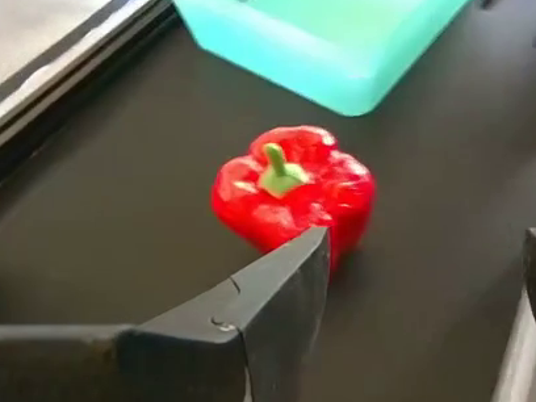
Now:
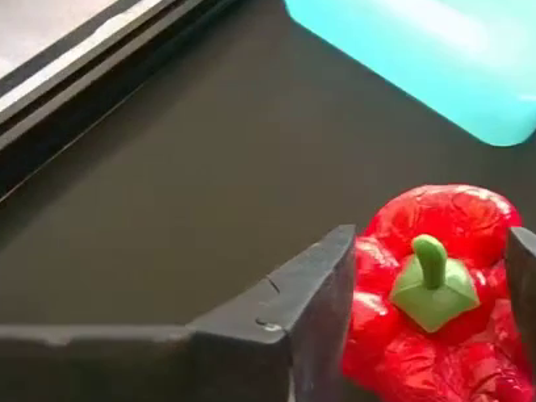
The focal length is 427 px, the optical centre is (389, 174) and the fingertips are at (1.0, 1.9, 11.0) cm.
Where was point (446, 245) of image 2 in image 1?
[287, 152]
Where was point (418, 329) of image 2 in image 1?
[273, 198]
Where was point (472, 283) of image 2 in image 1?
[304, 172]
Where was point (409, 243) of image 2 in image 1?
[266, 158]
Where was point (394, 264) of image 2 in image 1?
[260, 169]
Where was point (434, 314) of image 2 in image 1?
[280, 189]
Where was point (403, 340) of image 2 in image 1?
[263, 204]
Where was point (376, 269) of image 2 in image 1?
[249, 172]
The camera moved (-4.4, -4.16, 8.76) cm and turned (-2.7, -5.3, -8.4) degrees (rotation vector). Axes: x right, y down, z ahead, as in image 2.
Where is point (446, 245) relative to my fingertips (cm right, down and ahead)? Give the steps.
Match in image 1: (287, 152)
Lens distortion: small
Without the rotation = (287, 152) rotated by (2.7, 5.3, 8.4) degrees = (333, 121)
Disparity in y = 121 - 245 = -124 px
Pixels from centre = 121 - 174 = -53 px
Depth = (focal length * move down - pixels from centre * move ahead) / disparity = (427 * (-4.16) - (-53) * 8.76) / (-124) = (-1776.32 - (-464.28)) / (-124) = -1312.04 / (-124) = 10.6 cm
Right of the camera = (x - centre x) * depth / focal length = (446 - 389) * 10.6 / 427 = 1.4 cm
Down from the camera = (y - centre y) * depth / focal length = (245 - 174) * 10.6 / 427 = 1.8 cm
Offset = (right, down, depth) - fingertips = (1.4, 1.8, 10.6) - (1.0, 1.9, 11.0) = (0.4, -0.1, -0.4) cm
Between the fingers? yes
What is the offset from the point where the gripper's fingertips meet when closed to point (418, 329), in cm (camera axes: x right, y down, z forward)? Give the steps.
Match in image 1: (273, 198)
Lens distortion: small
Without the rotation = (273, 198) rotated by (2.7, 5.3, 8.4) degrees = (314, 164)
Disparity in y = 164 - 329 = -165 px
Pixels from centre = 164 - 174 = -10 px
Depth = (focal length * move down - pixels from centre * move ahead) / disparity = (427 * (-4.16) - (-10) * 8.76) / (-165) = (-1776.32 - (-87.6)) / (-165) = -1688.72 / (-165) = 10.2 cm
Right of the camera = (x - centre x) * depth / focal length = (418 - 389) * 10.2 / 427 = 0.7 cm
Down from the camera = (y - centre y) * depth / focal length = (329 - 174) * 10.2 / 427 = 3.7 cm
Offset = (right, down, depth) - fingertips = (0.7, 3.7, 10.2) - (1.0, 1.9, 11.0) = (-0.3, 1.8, -0.8) cm
Between the fingers? maybe
